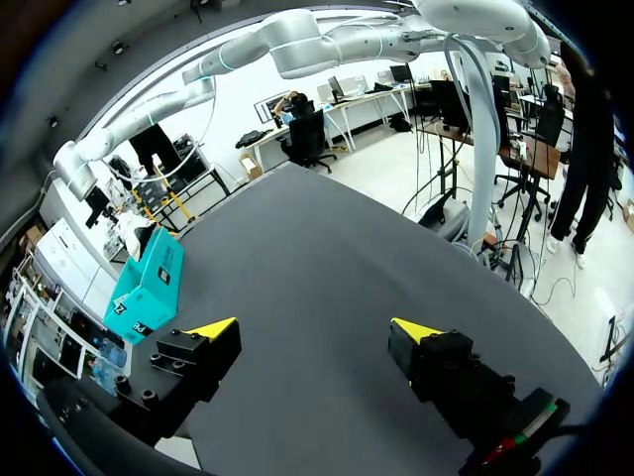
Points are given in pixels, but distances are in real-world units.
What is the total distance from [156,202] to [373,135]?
3703 mm

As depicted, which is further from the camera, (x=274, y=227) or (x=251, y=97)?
(x=251, y=97)

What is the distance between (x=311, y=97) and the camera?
285.7 cm

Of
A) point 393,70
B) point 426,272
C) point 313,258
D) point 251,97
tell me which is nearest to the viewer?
point 426,272

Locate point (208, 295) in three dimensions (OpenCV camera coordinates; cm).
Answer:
(-30.6, 14.9, 53.3)

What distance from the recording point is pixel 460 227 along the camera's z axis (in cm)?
95.0

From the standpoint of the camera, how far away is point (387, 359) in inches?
10.62

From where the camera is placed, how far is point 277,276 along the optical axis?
1.605 feet

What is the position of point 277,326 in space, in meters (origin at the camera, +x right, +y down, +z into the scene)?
(-0.074, 0.164, 0.385)

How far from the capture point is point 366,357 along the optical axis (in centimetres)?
28.5

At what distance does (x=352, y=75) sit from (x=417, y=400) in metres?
4.26

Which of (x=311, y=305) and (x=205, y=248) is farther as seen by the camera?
(x=205, y=248)

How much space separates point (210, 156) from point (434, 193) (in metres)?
2.98

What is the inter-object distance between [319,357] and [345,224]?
1.091 feet

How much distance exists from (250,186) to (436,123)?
1.14 meters

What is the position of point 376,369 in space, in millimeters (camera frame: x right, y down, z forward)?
(93, 190, 264)

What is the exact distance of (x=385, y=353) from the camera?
10.93 inches

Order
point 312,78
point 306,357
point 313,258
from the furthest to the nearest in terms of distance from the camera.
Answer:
point 312,78 > point 313,258 > point 306,357

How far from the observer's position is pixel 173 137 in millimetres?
2258

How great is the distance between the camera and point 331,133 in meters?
3.33

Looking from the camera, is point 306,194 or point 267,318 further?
point 306,194

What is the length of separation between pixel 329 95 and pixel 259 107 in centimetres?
117.7

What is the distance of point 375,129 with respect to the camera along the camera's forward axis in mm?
3535
